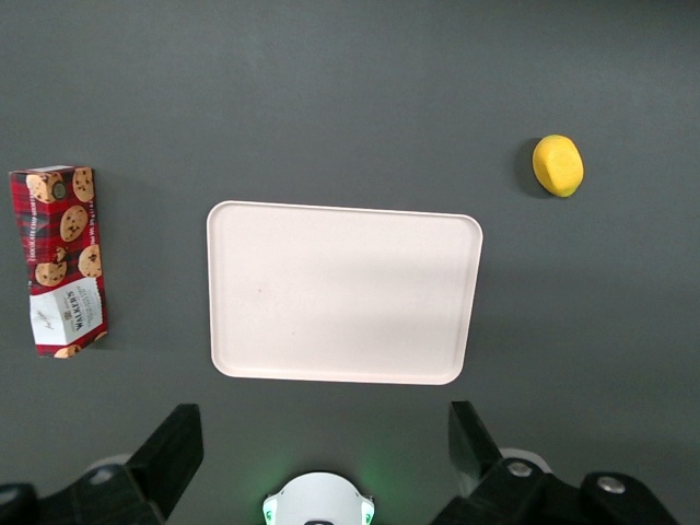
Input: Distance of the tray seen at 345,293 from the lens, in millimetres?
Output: The camera is 552 mm from the tray seen at 345,293.
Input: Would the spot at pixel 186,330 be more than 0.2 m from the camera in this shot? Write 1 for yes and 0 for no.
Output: 1
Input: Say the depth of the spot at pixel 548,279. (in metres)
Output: Approximately 0.557 m.
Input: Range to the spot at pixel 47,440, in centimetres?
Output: That's 59.7 cm.
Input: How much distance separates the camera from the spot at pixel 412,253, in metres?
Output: Somewhere near 0.540 m.
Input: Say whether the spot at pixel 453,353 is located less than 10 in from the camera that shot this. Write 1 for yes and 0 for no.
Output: 0
